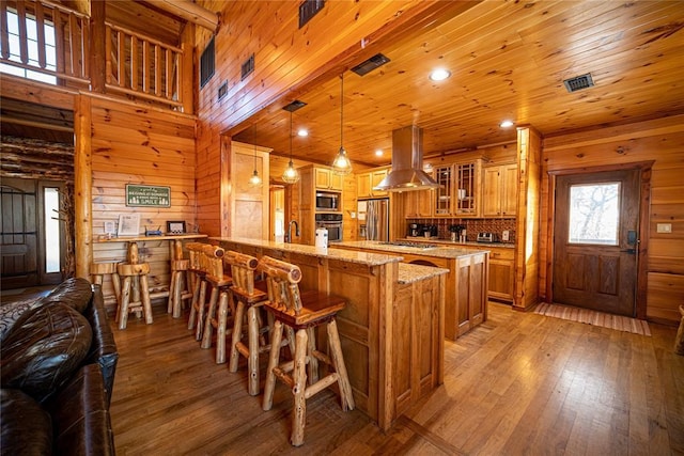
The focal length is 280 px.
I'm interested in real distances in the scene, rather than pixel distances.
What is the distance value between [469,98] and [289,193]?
402 cm

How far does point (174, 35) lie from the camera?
18.0 ft

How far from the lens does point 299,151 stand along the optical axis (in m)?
5.73

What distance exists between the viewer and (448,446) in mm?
1615

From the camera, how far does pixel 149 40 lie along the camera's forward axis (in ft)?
13.5

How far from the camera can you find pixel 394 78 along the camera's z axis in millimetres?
2773

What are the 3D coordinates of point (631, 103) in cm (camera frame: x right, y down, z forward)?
(328, -142, 319)

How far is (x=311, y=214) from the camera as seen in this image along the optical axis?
18.5 ft

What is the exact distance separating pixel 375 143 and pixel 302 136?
1343 mm

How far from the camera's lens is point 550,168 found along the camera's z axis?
169 inches

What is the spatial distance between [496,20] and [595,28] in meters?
0.74

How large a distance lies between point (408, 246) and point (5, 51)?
5.38 metres

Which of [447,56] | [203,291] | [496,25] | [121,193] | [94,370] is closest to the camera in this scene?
[94,370]

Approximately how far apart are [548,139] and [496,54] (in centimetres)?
278

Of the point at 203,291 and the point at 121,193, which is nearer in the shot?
the point at 203,291

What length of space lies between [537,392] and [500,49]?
269 centimetres

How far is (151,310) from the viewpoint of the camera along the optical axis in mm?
3635

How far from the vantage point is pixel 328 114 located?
377 cm

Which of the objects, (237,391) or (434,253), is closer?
(237,391)

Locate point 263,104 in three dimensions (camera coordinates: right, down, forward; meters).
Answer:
(-0.81, -1.28, 2.89)

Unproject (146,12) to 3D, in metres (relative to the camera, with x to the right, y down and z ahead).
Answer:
(-3.43, -3.79, 4.93)

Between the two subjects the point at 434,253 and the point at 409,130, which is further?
the point at 409,130

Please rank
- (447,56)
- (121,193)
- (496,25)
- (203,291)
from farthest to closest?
(121,193), (203,291), (447,56), (496,25)
